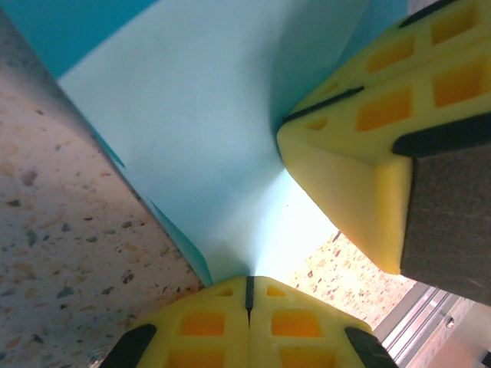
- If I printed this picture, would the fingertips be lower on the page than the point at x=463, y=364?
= no
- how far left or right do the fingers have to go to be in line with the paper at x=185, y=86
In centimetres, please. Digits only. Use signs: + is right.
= -1.3
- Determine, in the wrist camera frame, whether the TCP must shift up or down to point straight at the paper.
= up
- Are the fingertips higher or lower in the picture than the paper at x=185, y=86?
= lower
